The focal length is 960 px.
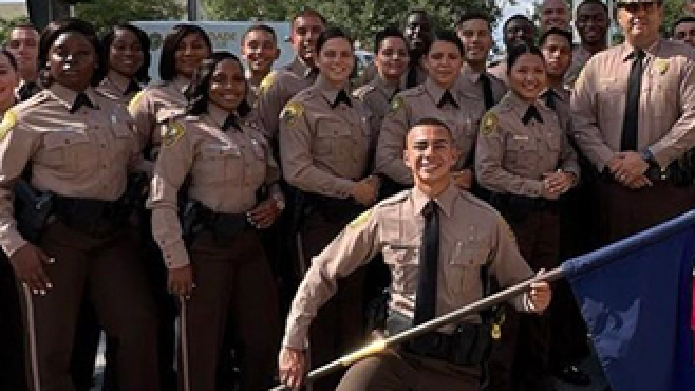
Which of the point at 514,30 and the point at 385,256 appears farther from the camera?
the point at 514,30

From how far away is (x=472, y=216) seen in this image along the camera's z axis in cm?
371

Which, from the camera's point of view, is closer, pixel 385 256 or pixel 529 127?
pixel 385 256

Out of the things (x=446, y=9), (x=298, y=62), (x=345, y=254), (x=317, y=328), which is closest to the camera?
(x=345, y=254)

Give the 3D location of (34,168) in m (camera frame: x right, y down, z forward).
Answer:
(-1.25, -0.11, 4.00)

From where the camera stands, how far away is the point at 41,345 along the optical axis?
4027 millimetres

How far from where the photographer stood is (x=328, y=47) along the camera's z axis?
4694mm

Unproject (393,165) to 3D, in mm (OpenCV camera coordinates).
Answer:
(229, -144, 4611)

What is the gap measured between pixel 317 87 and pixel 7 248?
160 centimetres

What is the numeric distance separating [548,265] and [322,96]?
1.38 metres

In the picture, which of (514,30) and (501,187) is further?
(514,30)

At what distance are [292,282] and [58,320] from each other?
3.95 ft

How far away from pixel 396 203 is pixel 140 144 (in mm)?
1295

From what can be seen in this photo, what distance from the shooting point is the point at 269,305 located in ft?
14.3

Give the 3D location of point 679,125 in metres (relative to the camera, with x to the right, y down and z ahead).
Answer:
(1.64, -0.34, 4.64)

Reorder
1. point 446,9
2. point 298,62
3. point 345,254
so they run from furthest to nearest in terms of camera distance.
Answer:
point 446,9
point 298,62
point 345,254

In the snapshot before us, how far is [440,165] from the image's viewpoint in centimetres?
364

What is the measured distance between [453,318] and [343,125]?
1479 mm

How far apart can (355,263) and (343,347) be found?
88cm

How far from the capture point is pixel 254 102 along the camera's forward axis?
16.9 feet

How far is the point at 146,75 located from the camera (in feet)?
18.4

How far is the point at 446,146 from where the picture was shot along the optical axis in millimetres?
3663

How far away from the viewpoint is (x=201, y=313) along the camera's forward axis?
415cm
